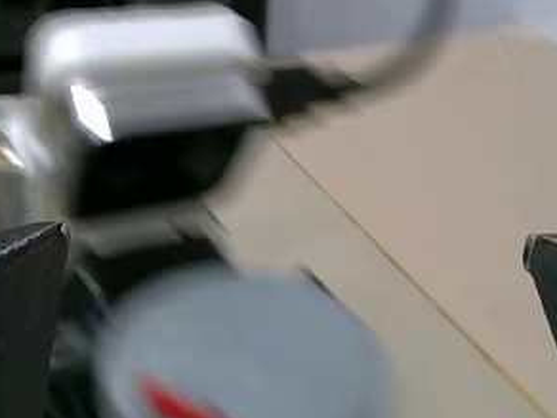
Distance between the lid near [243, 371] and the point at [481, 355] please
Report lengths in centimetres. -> Roughly 28.2 centimetres.
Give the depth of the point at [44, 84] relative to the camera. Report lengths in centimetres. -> Roughly 15.7 centimetres.
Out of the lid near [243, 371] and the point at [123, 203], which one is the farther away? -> The point at [123, 203].
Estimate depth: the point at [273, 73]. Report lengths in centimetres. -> Roughly 19.3 centimetres.
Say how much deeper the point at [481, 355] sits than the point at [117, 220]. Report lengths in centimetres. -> Roughly 21.3 centimetres.
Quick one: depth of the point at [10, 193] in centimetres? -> Roughly 23.0 centimetres.
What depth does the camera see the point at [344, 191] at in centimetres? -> Roughly 53.8 centimetres.
